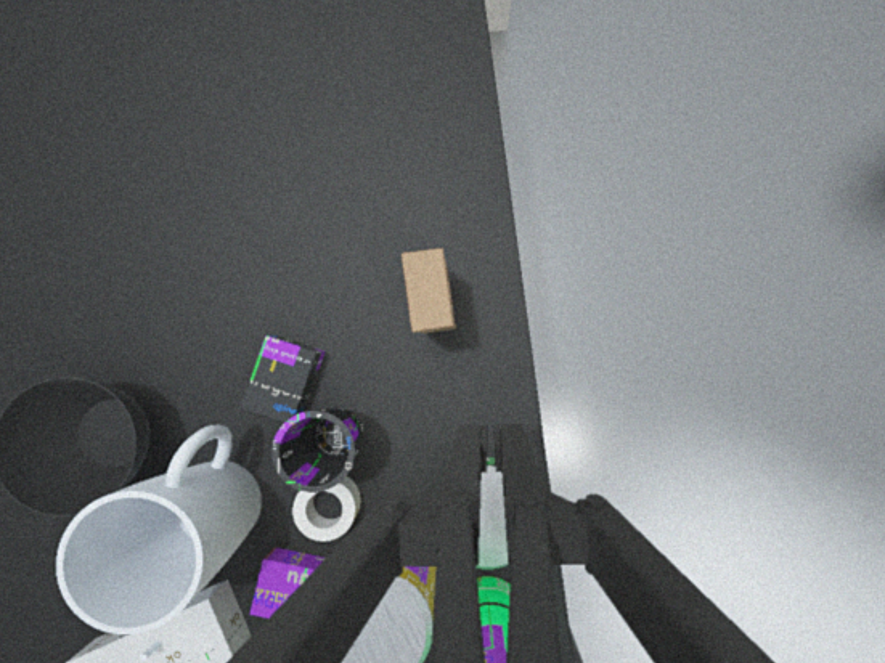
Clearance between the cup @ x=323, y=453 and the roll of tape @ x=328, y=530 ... 1.4 centimetres
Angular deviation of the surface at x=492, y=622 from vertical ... 0°
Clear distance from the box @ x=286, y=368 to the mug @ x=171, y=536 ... 1.8 centimetres
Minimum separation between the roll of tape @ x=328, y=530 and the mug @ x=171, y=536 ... 3.3 centimetres
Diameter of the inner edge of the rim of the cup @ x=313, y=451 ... 5.1 centimetres
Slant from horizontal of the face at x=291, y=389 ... 1°
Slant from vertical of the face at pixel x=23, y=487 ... 15°
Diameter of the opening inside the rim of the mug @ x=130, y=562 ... 8.4 centimetres
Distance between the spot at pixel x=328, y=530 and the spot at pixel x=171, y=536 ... 13.1 centimetres
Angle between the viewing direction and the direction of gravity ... 3°
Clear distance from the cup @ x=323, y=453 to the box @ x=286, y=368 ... 1.3 centimetres
